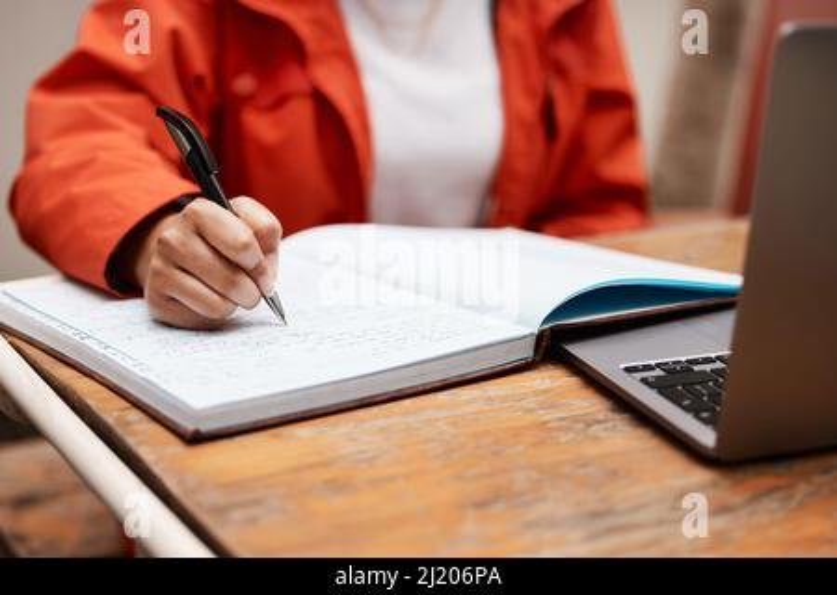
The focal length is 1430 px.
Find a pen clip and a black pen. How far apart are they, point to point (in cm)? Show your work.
Pen clip: pixel (188, 138), depth ≈ 74.6 cm
Black pen: pixel (205, 173), depth ≈ 74.0 cm
Difference in the image plane ≈ 2.1 cm
Depth difference = 74.6 - 74.0 = 0.6 cm
Total distance = √(difference in the image plane² + depth difference²) = √(2.1² + 0.6²) = 2.2 cm
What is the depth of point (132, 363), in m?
0.662
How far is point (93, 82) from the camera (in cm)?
95.4
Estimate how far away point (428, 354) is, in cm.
67.7
